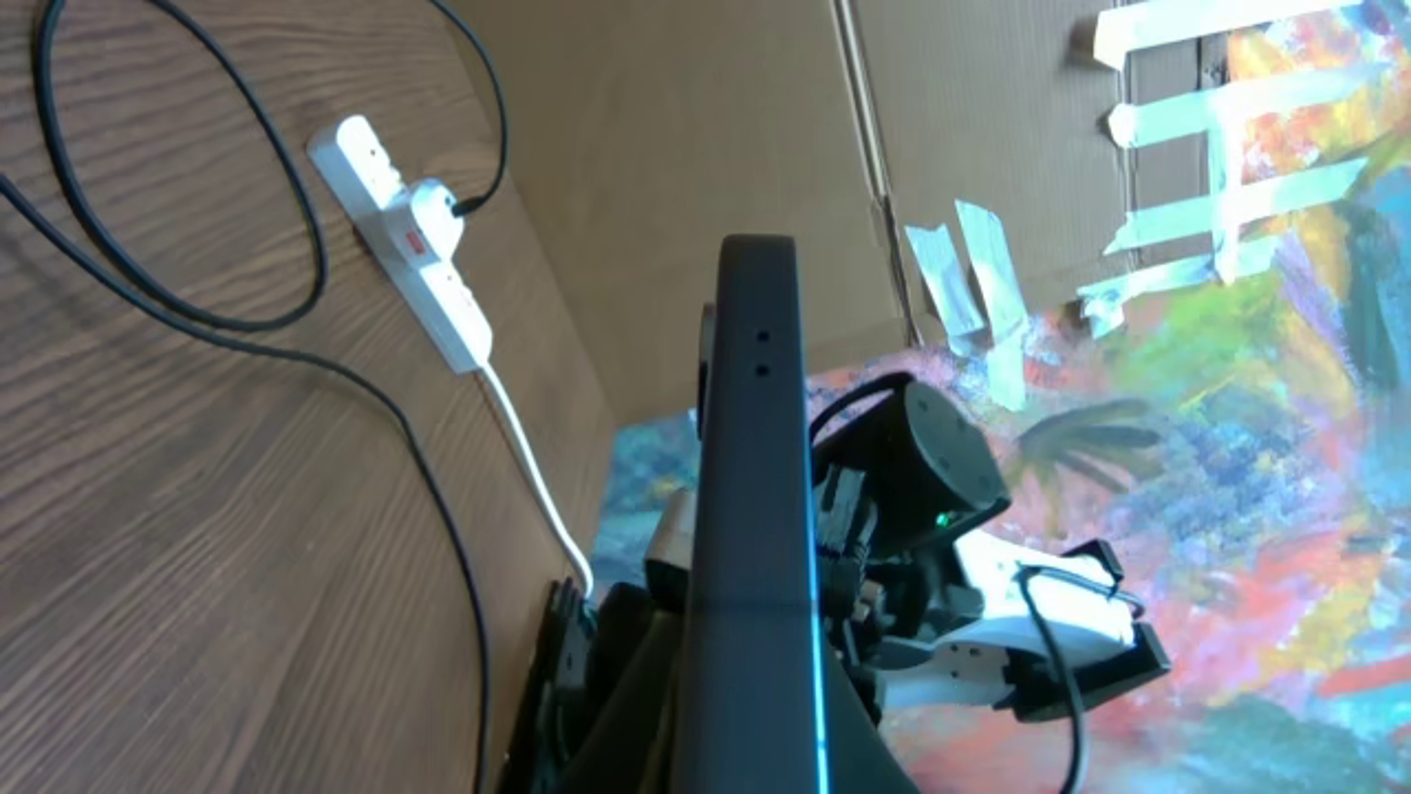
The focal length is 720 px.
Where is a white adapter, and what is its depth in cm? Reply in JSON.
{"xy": [408, 228], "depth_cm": 50.6}
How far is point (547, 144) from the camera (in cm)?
89.1
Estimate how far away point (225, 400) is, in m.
0.354
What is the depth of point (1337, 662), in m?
1.331
